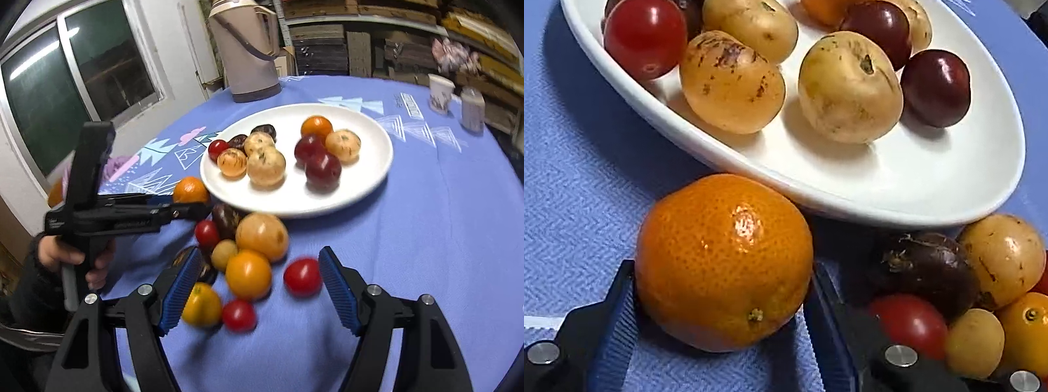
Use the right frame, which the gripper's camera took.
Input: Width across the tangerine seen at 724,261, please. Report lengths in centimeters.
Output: 4.5
